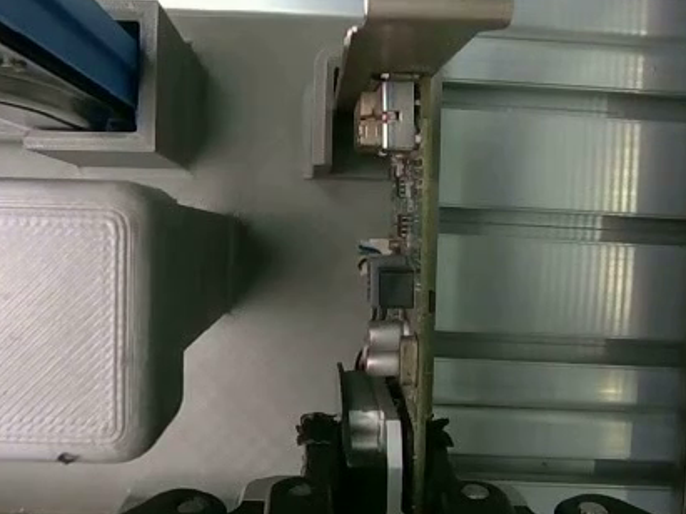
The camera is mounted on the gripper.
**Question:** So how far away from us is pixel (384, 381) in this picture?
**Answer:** Around 147 millimeters.

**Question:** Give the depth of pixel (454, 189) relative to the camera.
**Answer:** Around 210 millimeters.

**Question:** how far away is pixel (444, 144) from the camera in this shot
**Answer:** Around 209 millimeters.

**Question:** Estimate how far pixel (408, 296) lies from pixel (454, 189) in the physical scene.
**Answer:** Around 79 millimeters.

